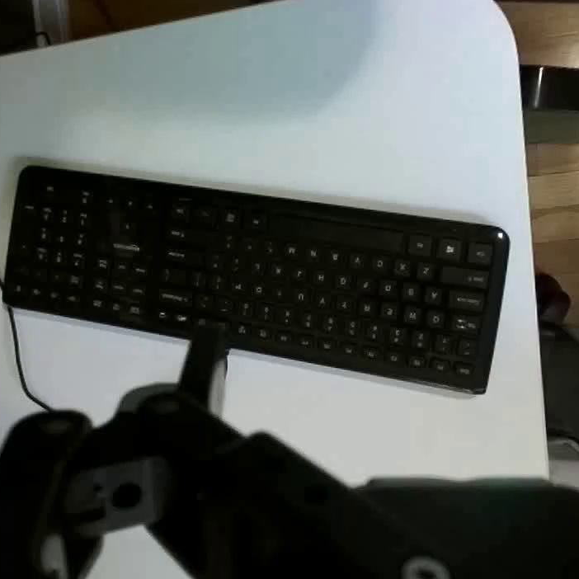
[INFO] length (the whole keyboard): 45.2cm
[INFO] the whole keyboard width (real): 13.7cm
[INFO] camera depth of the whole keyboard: 52.9cm
